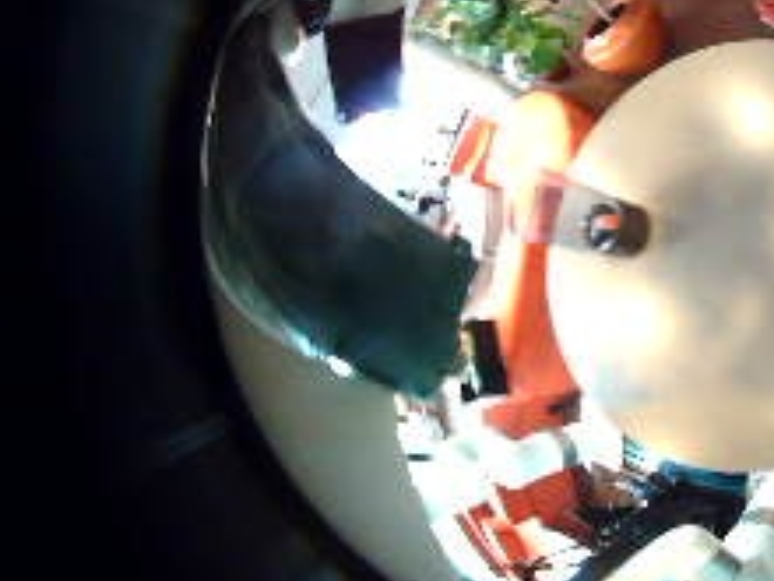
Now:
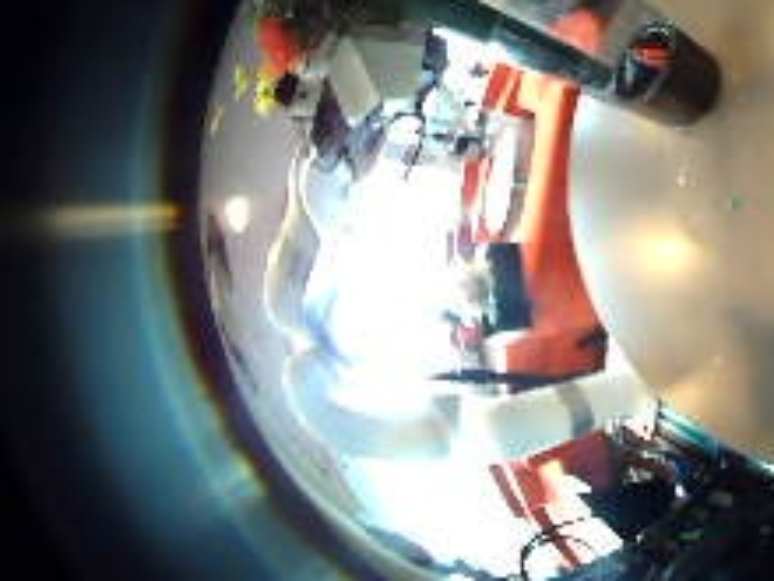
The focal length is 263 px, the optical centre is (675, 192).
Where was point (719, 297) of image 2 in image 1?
[653, 363]
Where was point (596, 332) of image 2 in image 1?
[566, 399]
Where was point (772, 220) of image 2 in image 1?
[679, 318]
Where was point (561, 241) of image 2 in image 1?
[533, 317]
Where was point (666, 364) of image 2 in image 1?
[625, 407]
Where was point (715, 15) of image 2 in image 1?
[650, 175]
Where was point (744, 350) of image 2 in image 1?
[669, 394]
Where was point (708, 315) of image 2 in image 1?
[648, 374]
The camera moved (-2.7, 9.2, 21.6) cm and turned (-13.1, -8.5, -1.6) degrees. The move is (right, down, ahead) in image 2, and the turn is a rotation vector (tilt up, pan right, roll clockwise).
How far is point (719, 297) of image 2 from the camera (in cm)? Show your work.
In image 1: (653, 363)
Lens distortion: too large to triangulate
Estimated depth ≈ 28.1 cm
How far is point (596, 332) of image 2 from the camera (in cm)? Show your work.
In image 1: (566, 399)
Lens distortion: too large to triangulate
Estimated depth ≈ 142.2 cm
